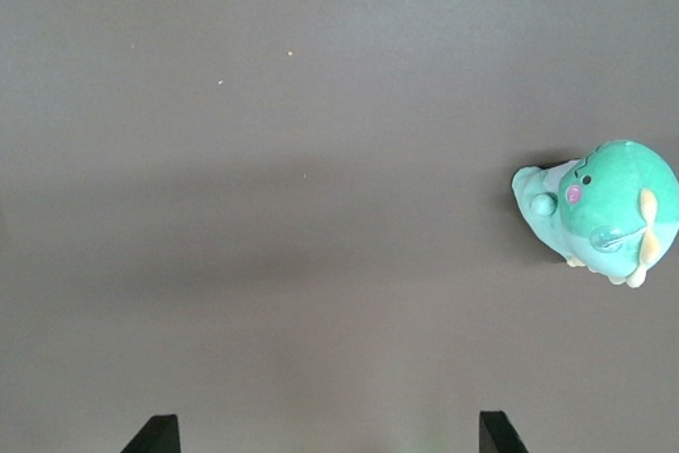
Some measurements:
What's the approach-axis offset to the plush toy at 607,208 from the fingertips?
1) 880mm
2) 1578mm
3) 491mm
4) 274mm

4) 274mm

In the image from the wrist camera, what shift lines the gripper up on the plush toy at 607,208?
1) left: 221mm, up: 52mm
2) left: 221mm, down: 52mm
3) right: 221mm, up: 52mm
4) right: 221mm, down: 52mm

3) right: 221mm, up: 52mm

